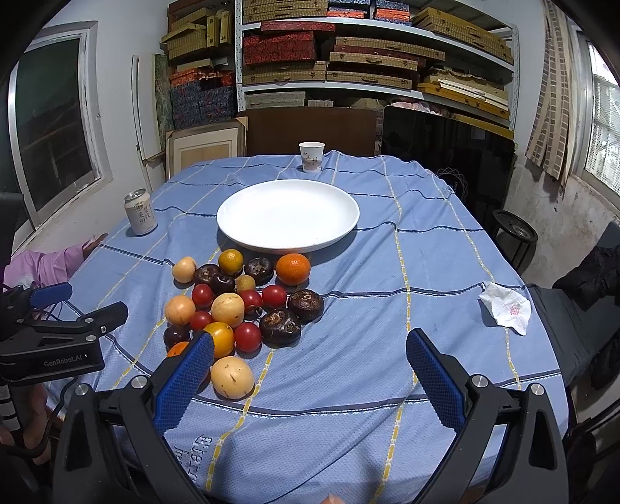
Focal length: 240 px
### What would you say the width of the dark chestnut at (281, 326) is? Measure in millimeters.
45 mm

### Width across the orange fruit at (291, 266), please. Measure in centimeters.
4 cm

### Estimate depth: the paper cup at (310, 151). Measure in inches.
24 in

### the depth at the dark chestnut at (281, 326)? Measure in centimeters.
25 cm

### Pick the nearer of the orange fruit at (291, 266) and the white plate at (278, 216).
The orange fruit

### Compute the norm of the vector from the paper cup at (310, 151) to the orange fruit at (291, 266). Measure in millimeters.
450 mm

